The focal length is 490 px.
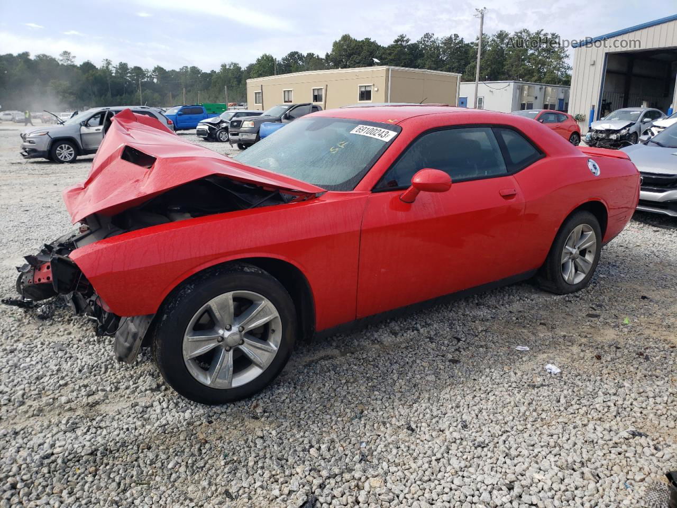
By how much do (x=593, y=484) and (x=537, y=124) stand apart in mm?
2894

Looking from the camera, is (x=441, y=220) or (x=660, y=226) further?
(x=660, y=226)

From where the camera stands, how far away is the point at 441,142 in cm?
337

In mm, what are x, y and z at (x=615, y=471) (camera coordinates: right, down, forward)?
(1271, 999, 2252)

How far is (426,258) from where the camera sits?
3176 millimetres

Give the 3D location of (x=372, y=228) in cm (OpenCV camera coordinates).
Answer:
(20, -15, 288)

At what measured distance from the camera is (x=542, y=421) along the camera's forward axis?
2600 millimetres

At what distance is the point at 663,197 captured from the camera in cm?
664

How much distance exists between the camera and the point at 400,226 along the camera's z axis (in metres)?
2.99

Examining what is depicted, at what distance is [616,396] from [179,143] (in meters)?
3.09

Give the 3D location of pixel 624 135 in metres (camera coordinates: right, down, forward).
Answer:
(10.22, -4.24, 17.50)

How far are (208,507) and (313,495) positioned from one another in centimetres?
44

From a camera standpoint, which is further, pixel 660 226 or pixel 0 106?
pixel 0 106

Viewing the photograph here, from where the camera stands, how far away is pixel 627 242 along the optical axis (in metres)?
6.04

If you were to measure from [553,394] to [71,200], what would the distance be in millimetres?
3230

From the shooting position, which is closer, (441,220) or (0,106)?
(441,220)

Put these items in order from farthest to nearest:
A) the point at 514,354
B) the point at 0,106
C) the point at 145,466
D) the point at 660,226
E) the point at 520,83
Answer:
the point at 0,106 > the point at 520,83 > the point at 660,226 > the point at 514,354 > the point at 145,466

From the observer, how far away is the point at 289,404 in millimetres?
2711

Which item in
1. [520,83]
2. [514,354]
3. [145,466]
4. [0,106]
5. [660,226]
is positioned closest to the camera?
[145,466]

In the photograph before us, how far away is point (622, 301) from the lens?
4.20 metres

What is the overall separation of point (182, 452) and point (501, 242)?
2.50 m

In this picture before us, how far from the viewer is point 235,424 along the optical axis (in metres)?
2.54

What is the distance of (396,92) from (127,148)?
108 feet
